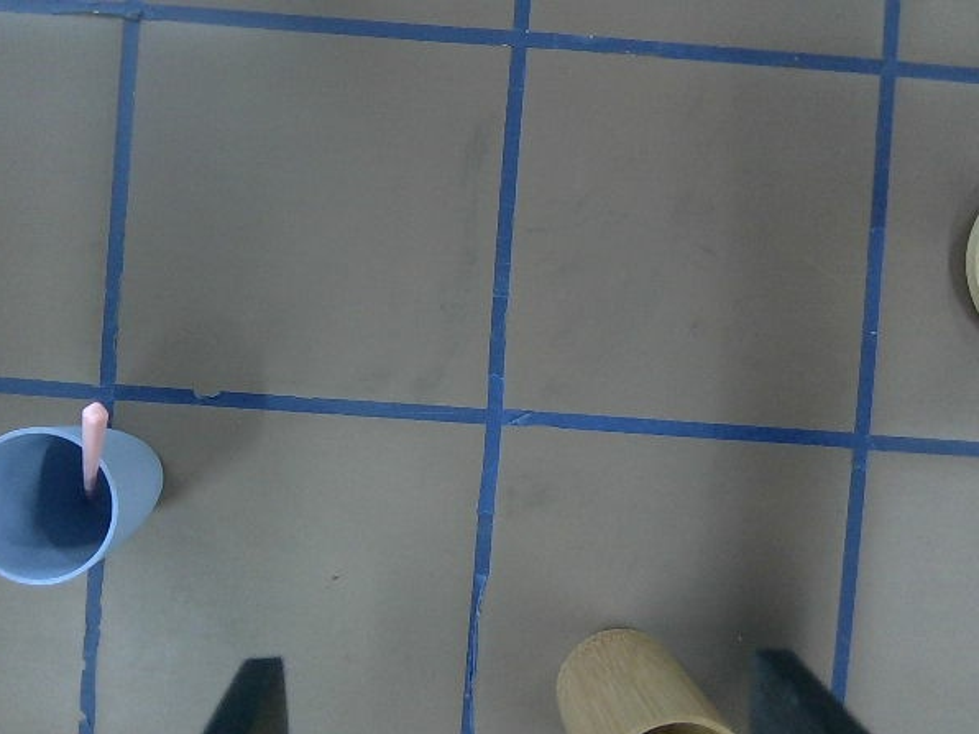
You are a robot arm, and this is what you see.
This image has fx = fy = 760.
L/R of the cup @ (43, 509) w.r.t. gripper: left
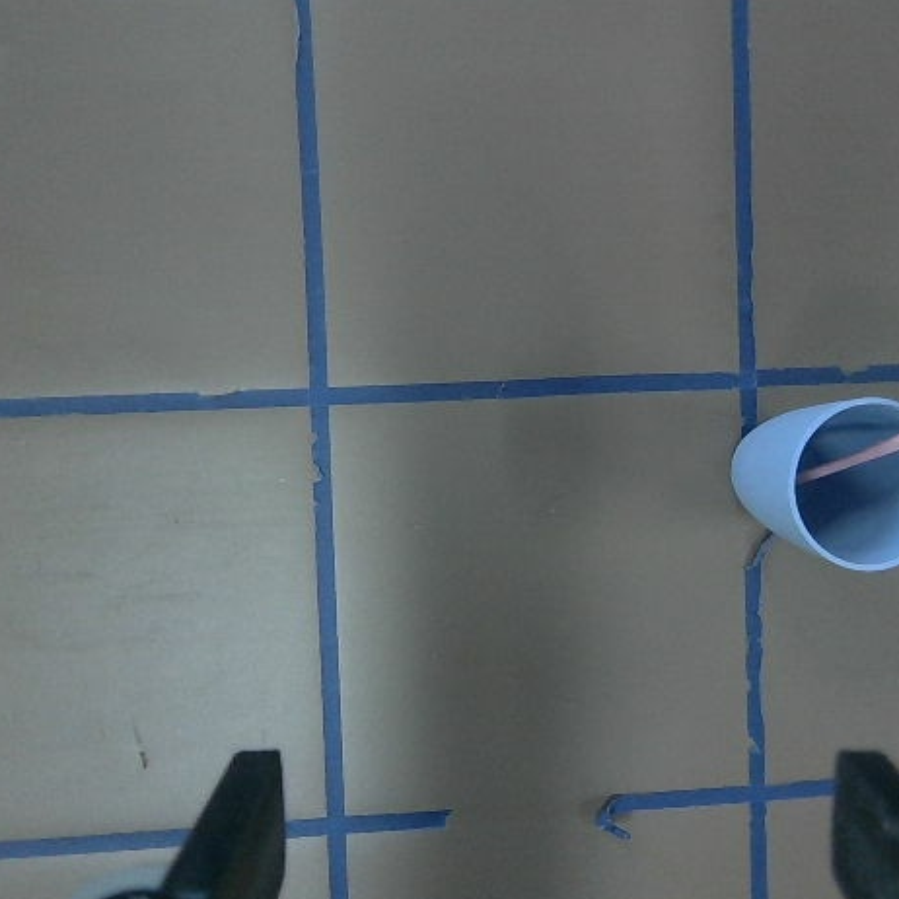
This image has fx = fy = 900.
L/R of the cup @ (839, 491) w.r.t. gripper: right
